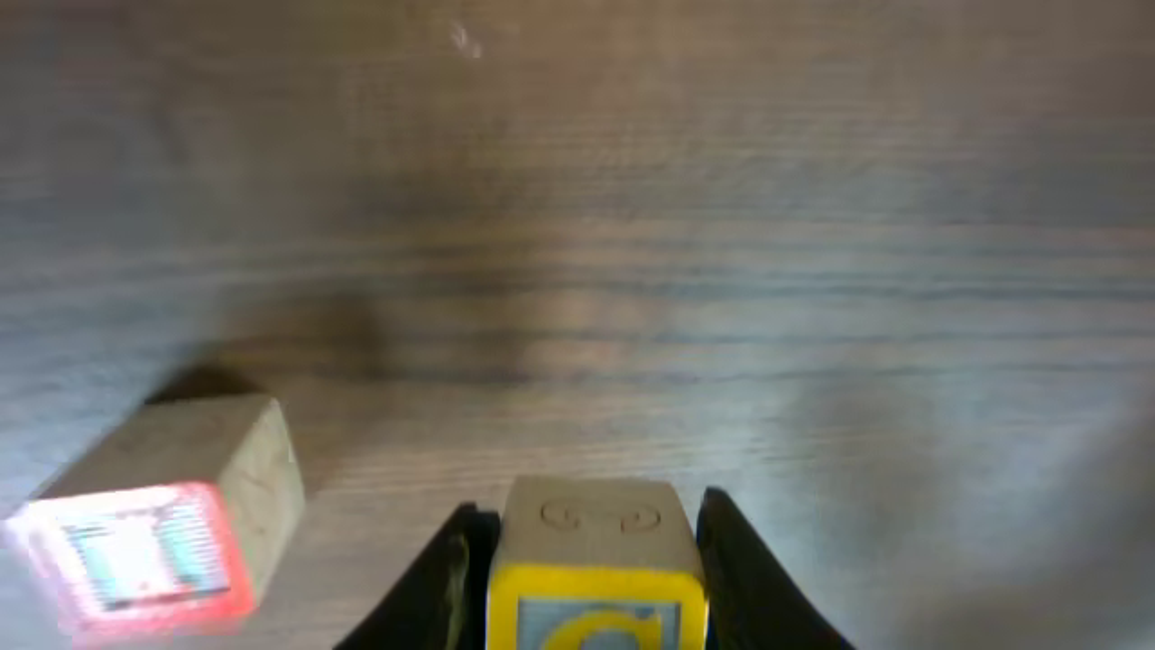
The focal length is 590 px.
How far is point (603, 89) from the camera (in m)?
0.109
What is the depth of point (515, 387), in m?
0.130
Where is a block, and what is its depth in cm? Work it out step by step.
Location: (596, 575)
Edges: (493, 563), (701, 563)
Size in the image = 701 − 493 = 208 px
Physical size ≈ 2.8 cm
Distance = focal length × physical size / size in the image = 590 × 2.8 / 208 = 7.9 cm
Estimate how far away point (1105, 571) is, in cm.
17.6
